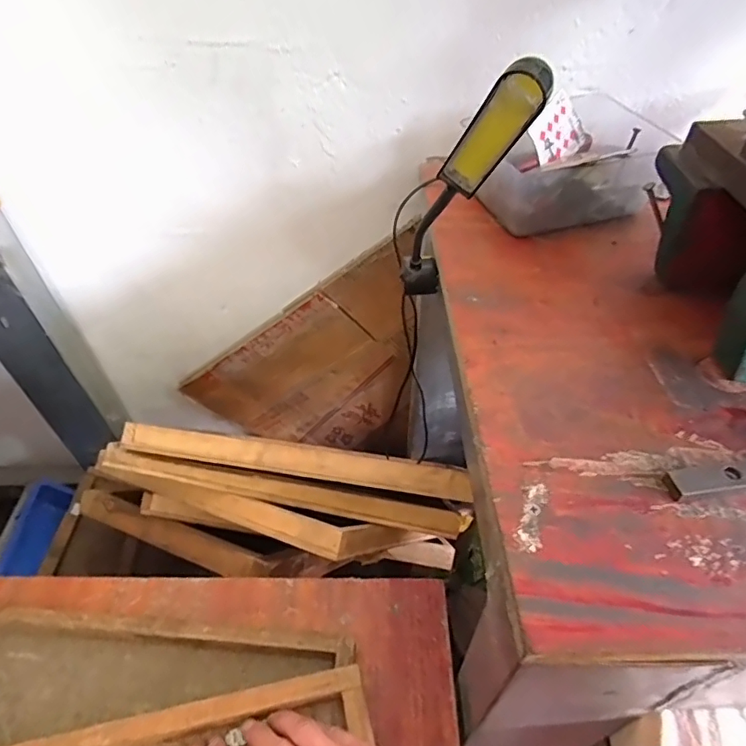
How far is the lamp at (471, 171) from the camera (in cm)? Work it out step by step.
Edge pixels: (541, 58), (404, 292)
True size ~ 18.5 cm
Size in the image = sqrt((541 - 404)**2 + (292 - 58)**2) = 271 px
Focal length ~ 510 px
Distance = focal length * true size / size in the image = 510 * 18.5 / 271 = 34.8 cm
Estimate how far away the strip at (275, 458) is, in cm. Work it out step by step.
Edge pixels: (121, 432), (470, 487)
True size ~ 37.6 cm
Size in the image = sqrt((470 - 121)**2 + (487 - 432)**2) = 353 px
Distance = focal length * true size / size in the image = 510 * 37.6 / 353 = 54.3 cm
